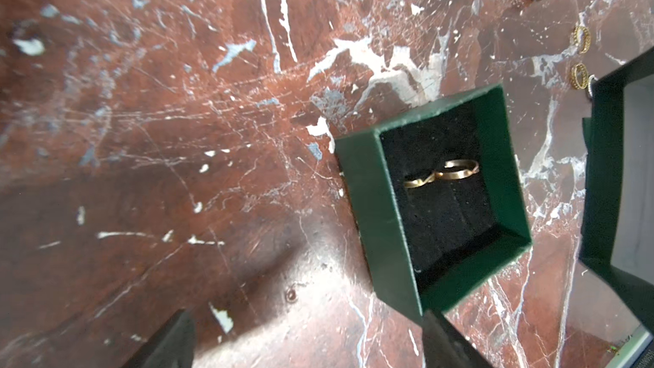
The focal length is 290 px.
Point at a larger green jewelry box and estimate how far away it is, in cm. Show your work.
Location: (441, 233)
Edges: (358, 230), (520, 185)
Span in the image = sqrt((520 - 358)^2 + (230 - 185)^2) = 168 px
Real span: about 8.5 cm
Depth = focal length * real span / span in the image = 290 * 8.5 / 168 = 14.7 cm
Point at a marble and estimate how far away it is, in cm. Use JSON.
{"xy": [123, 185], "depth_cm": 10.4}
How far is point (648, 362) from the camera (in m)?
0.260
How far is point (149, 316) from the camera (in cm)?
10.7
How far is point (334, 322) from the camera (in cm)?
13.9
